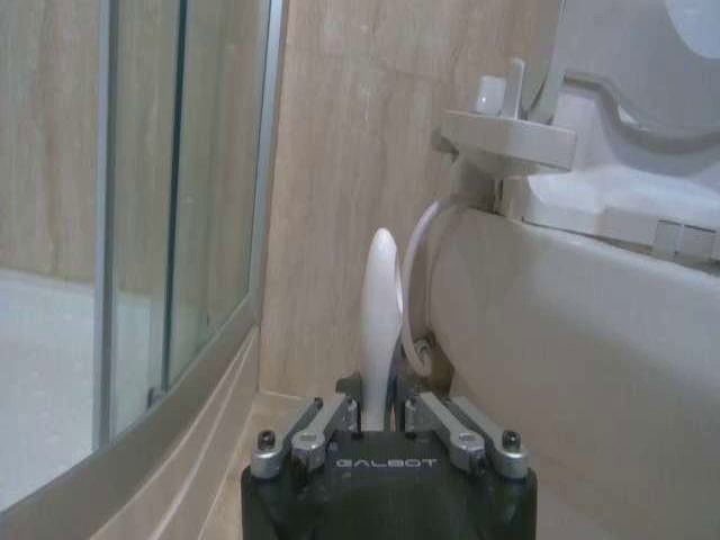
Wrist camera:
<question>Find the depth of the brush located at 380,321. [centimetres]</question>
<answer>18.7 centimeters</answer>
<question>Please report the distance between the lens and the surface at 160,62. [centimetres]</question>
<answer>38.6 centimeters</answer>
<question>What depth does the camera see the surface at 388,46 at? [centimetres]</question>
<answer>74.8 centimeters</answer>
